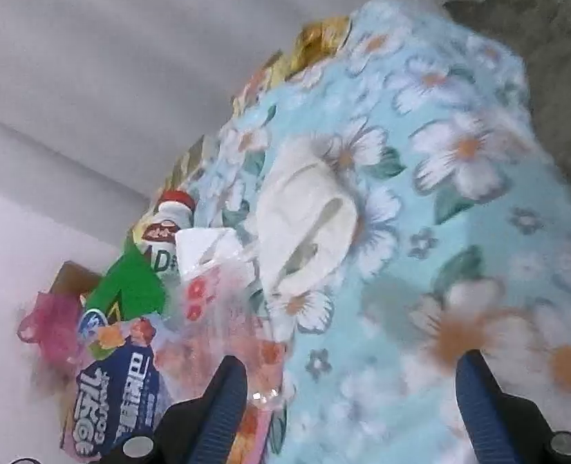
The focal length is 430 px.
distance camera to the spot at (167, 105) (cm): 113
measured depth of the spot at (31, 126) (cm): 110
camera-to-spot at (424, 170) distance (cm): 23
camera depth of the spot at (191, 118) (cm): 117
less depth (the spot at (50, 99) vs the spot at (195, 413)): spot at (195, 413)
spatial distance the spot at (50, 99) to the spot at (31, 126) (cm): 12
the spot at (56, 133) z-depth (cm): 114
